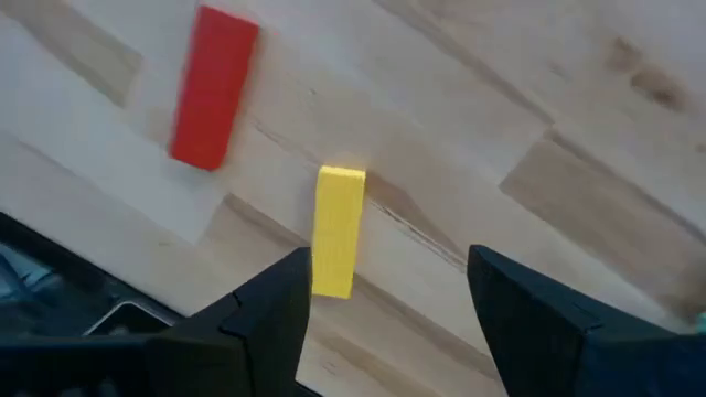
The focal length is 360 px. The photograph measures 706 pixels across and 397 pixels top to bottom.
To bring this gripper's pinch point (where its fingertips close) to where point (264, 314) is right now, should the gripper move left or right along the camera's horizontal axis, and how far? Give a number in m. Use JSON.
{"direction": "left", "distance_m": 0.029}

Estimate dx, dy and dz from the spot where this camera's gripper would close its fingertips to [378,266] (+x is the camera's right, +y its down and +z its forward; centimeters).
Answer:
(0.1, 2.2, 10.8)

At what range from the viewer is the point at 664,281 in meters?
0.205

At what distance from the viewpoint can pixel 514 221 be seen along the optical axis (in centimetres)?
20.1

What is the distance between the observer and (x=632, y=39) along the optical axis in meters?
0.167

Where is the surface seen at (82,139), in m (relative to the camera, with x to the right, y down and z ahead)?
(-0.162, -0.035, 0.206)

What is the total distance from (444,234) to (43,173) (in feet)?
0.800

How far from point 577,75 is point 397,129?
0.091 m

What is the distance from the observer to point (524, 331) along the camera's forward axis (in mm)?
76

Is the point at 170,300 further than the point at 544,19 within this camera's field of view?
Yes

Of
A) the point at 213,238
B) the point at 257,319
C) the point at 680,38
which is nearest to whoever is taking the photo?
the point at 257,319

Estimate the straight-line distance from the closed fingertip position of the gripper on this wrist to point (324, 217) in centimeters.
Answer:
9.0

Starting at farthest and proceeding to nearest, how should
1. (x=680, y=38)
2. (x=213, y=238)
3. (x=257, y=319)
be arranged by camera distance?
(x=213, y=238), (x=680, y=38), (x=257, y=319)

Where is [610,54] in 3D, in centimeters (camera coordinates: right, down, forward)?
(12.0, -6.9, 17.0)

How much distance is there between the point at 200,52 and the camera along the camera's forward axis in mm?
169

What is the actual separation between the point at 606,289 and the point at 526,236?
0.061 meters

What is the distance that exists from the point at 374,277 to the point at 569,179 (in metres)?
0.122

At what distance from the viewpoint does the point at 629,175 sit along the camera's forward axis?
0.615 ft

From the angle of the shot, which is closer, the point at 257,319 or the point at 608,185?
the point at 257,319

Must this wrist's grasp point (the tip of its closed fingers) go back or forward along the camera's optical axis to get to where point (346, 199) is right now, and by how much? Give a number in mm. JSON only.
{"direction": "forward", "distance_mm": 80}

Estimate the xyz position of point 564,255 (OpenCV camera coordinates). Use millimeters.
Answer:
(118, 32, 205)

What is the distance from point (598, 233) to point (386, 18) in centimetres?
16.3

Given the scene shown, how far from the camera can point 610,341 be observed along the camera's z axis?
5.4 centimetres

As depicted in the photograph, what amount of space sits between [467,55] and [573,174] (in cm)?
8.5

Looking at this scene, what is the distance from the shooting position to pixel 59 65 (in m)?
0.193

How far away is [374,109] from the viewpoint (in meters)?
0.187

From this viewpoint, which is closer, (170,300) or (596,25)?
(596,25)
